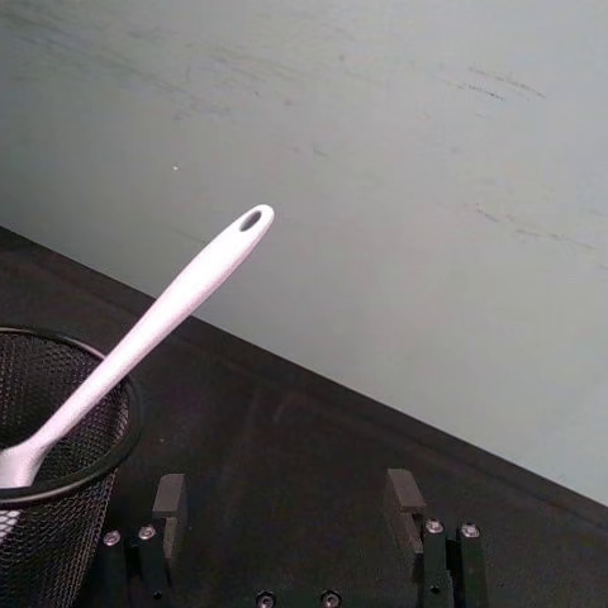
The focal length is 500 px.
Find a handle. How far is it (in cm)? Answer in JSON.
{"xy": [219, 259], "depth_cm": 19.4}
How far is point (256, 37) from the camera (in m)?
0.646
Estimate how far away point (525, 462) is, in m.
0.747
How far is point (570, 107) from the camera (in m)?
0.573
